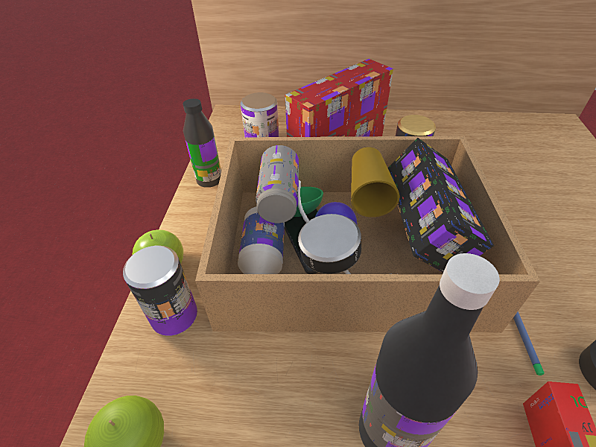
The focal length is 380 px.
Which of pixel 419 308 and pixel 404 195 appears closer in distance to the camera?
pixel 419 308

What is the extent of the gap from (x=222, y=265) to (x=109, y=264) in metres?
1.259

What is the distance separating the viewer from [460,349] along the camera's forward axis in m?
0.266

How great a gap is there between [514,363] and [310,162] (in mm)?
431

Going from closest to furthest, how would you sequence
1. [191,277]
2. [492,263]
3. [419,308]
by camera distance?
1. [419,308]
2. [492,263]
3. [191,277]

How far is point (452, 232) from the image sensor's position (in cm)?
46.5

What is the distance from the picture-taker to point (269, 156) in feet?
2.016

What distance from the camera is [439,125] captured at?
2.933 ft

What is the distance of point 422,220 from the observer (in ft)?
1.668

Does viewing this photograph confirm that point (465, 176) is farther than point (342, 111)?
No

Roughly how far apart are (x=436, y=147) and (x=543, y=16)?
40.8cm

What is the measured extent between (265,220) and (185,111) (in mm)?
244

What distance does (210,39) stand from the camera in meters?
0.861

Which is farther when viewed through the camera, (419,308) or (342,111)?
(342,111)

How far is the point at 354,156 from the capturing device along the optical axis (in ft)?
2.067

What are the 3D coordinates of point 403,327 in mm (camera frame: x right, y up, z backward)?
(83, -82, -300)

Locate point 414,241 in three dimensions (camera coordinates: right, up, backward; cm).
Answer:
(15.4, -2.3, -50.4)

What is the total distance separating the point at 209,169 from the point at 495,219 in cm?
49.0

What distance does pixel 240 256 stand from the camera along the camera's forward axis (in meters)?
0.557

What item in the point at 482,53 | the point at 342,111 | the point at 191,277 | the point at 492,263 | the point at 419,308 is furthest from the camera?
the point at 482,53

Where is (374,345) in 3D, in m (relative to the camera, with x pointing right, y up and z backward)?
(0.103, -0.165, -0.517)

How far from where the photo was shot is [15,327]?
1.405 metres

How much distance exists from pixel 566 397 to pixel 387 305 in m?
0.203
